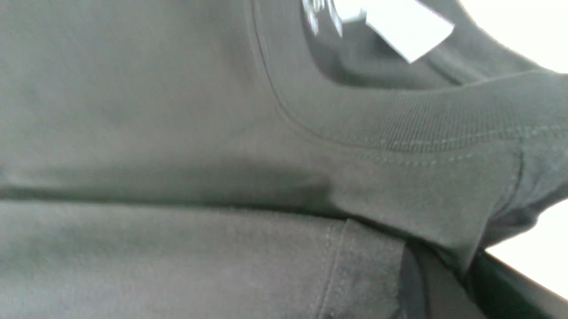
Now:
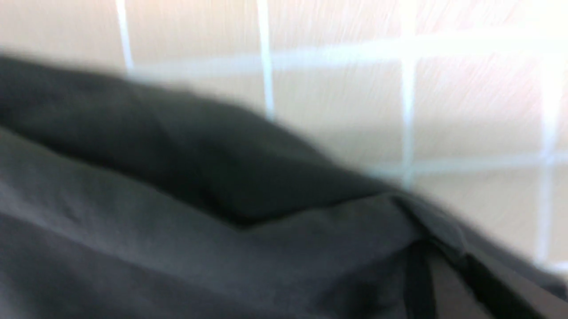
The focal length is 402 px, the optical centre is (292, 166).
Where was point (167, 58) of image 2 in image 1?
out of view
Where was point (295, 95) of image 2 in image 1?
out of view
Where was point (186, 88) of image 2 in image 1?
out of view
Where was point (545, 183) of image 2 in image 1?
out of view
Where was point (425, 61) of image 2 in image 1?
out of view
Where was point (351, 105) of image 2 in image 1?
out of view
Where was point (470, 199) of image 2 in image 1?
out of view
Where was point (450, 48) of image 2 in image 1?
out of view
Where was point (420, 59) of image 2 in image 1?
out of view
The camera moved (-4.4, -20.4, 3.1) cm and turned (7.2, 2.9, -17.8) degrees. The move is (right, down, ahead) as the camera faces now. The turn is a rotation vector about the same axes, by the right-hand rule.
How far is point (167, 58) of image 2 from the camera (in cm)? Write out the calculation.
Match in image 1: out of view, so can't triangulate
Depth ≈ 13.7 cm
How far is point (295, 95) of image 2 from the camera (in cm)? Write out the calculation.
Match in image 1: out of view, so can't triangulate
Depth ≈ 13.7 cm
